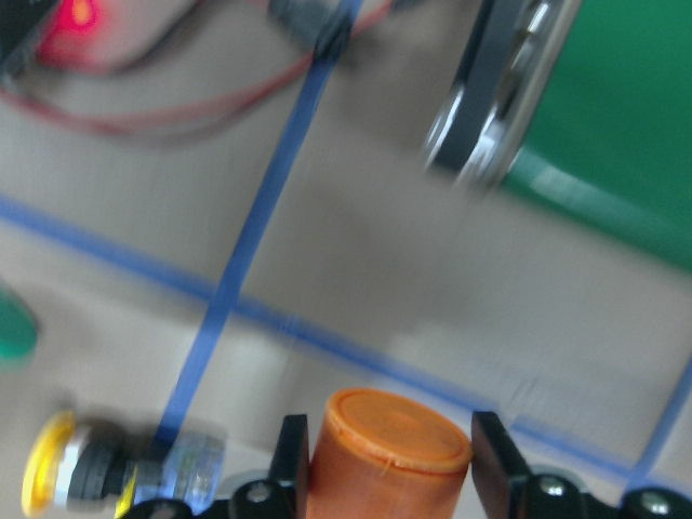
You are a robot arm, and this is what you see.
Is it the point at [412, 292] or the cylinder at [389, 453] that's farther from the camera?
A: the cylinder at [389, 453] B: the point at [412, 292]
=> B
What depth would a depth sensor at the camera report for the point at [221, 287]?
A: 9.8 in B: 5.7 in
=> A
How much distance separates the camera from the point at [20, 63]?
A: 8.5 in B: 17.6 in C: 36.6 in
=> A
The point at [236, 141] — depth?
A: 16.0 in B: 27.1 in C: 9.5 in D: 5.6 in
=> C
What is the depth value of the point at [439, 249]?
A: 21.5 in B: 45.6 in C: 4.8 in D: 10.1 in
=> D
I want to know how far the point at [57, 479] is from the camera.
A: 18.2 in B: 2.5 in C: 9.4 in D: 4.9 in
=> C
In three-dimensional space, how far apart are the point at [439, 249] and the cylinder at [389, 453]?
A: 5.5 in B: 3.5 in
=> A
